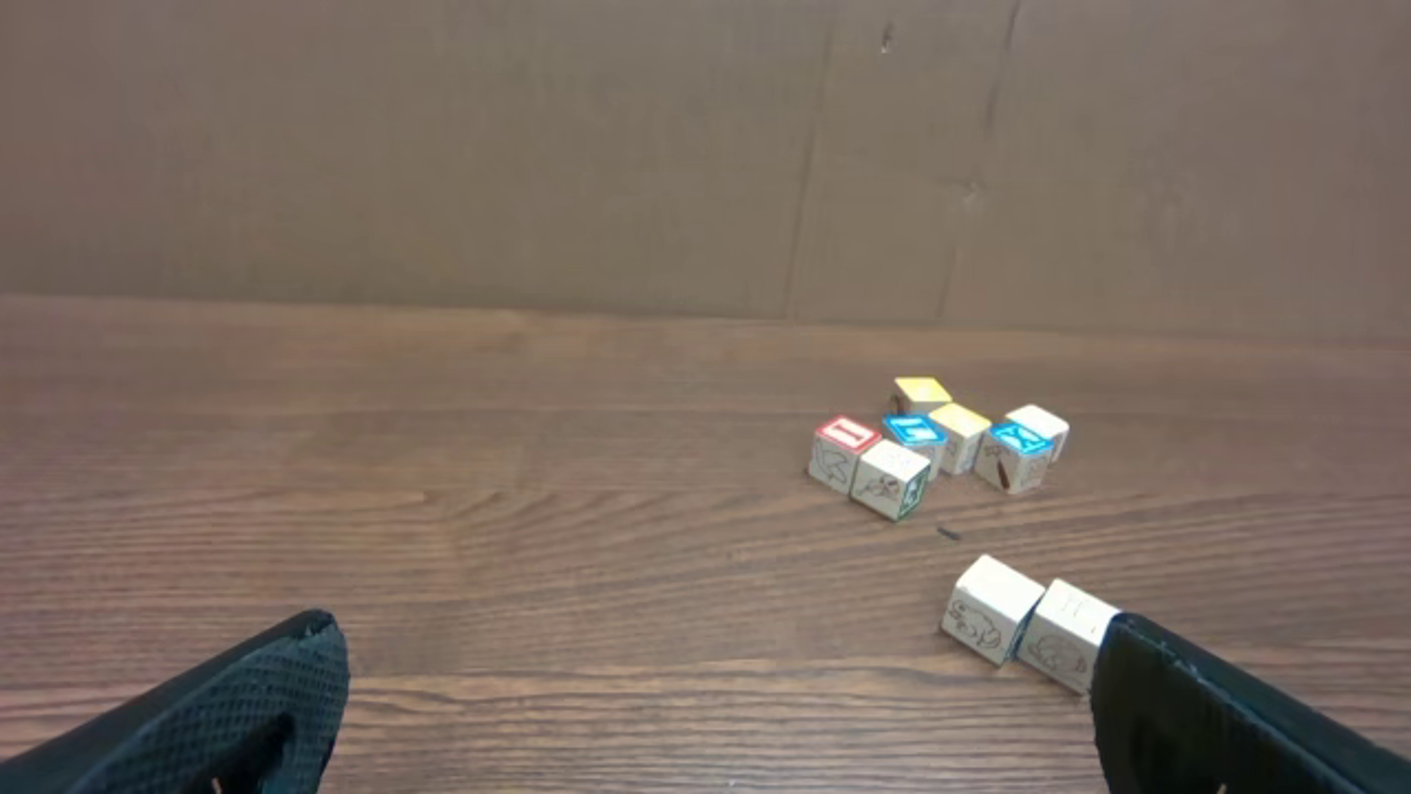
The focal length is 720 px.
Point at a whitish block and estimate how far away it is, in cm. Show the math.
Position in the image: (1070, 620)
Edges: (1050, 674), (1089, 595)
Size in pixels = sqrt((1089 - 1050)**2 + (674 - 595)**2) = 88 px
Physical size ~ 3.9 cm
Distance = focal length * physical size / size in pixels = 720 * 3.9 / 88 = 31.9 cm
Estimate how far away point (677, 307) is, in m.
0.627
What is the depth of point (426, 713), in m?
0.271
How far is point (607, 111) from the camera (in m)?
0.545
